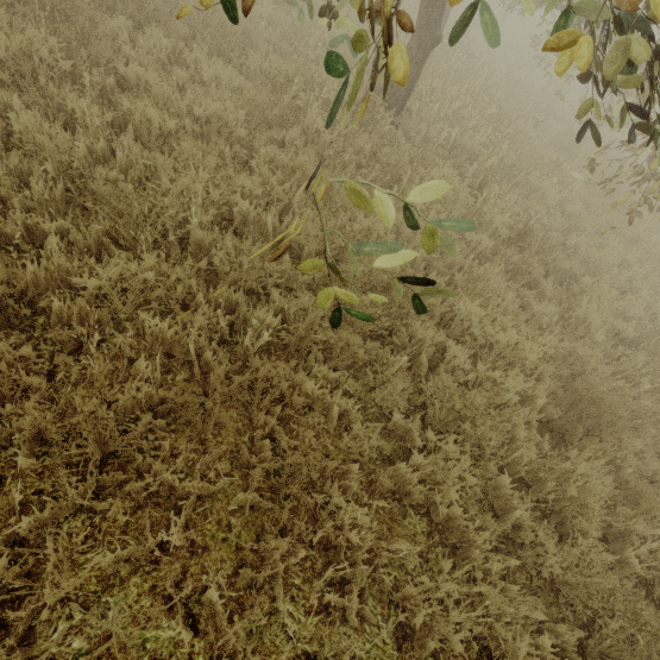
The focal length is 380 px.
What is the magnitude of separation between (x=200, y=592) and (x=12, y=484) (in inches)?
52.7

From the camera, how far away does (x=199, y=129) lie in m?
4.76

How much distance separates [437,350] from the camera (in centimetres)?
433

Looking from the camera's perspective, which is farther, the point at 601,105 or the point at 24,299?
the point at 601,105

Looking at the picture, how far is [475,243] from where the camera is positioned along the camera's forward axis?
555 cm

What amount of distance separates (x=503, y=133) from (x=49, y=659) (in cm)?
1044

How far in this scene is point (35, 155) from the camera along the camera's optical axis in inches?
153

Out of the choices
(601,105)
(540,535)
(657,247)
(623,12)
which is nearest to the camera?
(623,12)

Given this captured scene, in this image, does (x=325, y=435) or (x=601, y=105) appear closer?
(x=325, y=435)

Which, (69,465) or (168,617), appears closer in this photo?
(168,617)

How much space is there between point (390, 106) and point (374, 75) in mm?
6561

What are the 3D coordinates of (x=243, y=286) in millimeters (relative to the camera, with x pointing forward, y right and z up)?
(3654, -818, 406)

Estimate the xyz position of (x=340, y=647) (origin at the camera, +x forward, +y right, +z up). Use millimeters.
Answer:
(2361, 71, -2065)

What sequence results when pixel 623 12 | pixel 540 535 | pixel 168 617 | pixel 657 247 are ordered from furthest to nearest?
pixel 657 247 → pixel 540 535 → pixel 168 617 → pixel 623 12

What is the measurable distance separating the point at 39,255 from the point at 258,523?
2906 mm

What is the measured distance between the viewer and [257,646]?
2257 millimetres

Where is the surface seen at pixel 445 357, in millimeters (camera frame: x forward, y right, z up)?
(4240, 1302, -318)

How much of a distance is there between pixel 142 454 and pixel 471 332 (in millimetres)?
3497

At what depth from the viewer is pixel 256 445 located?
9.55 ft

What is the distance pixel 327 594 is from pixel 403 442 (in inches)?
57.5

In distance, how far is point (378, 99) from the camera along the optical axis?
20.6ft

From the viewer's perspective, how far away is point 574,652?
268 cm

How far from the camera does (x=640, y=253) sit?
7.82 m
